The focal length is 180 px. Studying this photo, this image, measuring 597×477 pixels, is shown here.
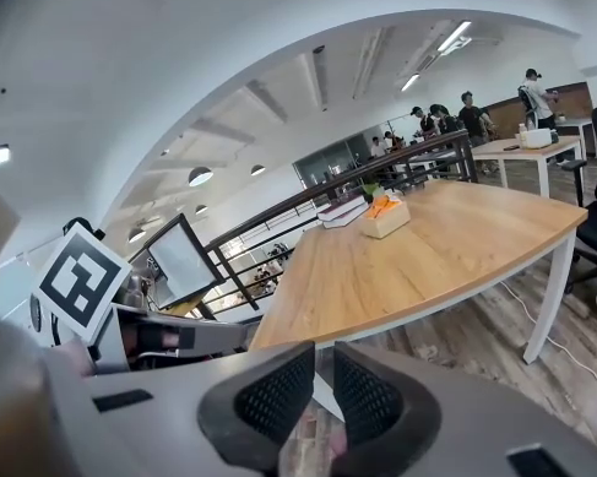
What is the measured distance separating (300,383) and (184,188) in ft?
22.926

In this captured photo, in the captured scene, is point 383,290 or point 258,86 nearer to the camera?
point 383,290

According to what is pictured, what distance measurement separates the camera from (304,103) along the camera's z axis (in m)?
5.118

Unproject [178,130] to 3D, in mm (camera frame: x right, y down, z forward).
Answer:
(-1208, -1066, 1578)

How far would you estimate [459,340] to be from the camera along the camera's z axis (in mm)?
699

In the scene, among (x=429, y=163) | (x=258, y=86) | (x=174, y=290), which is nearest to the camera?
(x=174, y=290)

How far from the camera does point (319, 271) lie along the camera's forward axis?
2.081ft

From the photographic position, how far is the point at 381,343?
980 millimetres

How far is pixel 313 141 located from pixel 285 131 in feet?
3.235

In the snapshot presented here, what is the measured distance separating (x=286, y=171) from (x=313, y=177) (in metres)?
0.934

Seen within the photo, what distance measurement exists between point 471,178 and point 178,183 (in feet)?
22.494

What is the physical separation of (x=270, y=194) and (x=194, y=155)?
8.855ft

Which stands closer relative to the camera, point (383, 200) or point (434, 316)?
point (383, 200)

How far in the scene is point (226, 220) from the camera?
6.861 metres

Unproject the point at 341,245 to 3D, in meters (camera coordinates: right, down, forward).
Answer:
(0.177, 0.030, 0.750)

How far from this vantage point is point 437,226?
1.662 feet

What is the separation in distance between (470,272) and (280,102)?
19.553 ft

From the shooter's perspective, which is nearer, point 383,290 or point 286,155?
point 383,290

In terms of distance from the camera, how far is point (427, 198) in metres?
0.767

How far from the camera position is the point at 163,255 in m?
1.018

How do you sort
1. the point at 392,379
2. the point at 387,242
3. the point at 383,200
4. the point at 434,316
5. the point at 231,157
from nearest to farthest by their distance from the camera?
the point at 392,379
the point at 387,242
the point at 383,200
the point at 434,316
the point at 231,157

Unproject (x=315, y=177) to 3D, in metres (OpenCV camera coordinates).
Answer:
(0.557, -2.112, 6.200)

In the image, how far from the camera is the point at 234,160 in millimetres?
6161
